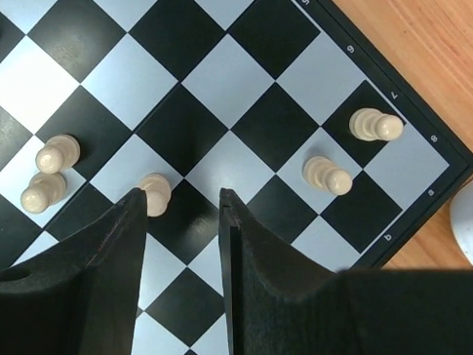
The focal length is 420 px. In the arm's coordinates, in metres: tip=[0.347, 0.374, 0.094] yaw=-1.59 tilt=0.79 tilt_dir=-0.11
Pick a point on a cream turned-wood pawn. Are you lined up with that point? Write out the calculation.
Cream turned-wood pawn: pixel (374, 125)
Where the gripper would land, going straight down: (176, 176)
Offset right in the image ≈ 0.087 m
Offset up in the image ≈ 0.026 m
Image right, in the arm's axes = (cos(yaw), sin(yaw)) = (cos(-1.59), sin(-1.59)) = (-0.019, -1.000)
Image up, in the arm's axes = (-sin(yaw), cos(yaw)) = (1.000, -0.019)
Move = offset right × image right + offset up × image up = 0.087 × (-0.019, -1.000) + 0.026 × (1.000, -0.019) = (0.024, -0.087) m
Goal = tip + move = (0.347, 0.374) + (0.024, -0.087) = (0.371, 0.287) m
Length of the move = √(0.024² + (-0.087)²) = 0.090 m
Lined up (within 0.02 m)? 0.090 ≥ 0.02, so no
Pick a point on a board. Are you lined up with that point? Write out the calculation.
Board: pixel (177, 54)
Where the gripper would land, going straight down: (176, 176)
Offset right in the image ≈ 0.001 m
Offset up in the image ≈ 0.057 m
Image right, in the arm's axes = (cos(yaw), sin(yaw)) = (cos(-1.59), sin(-1.59)) = (-0.019, -1.000)
Image up, in the arm's axes = (-sin(yaw), cos(yaw)) = (1.000, -0.019)
Move = offset right × image right + offset up × image up = 0.001 × (-0.019, -1.000) + 0.057 × (1.000, -0.019) = (0.057, -0.002) m
Goal = tip + move = (0.347, 0.374) + (0.057, -0.002) = (0.404, 0.372) m
Length of the move = √(0.057² + (-0.002)²) = 0.057 m
Lined up (within 0.02 m)? 0.057 ≥ 0.02, so no
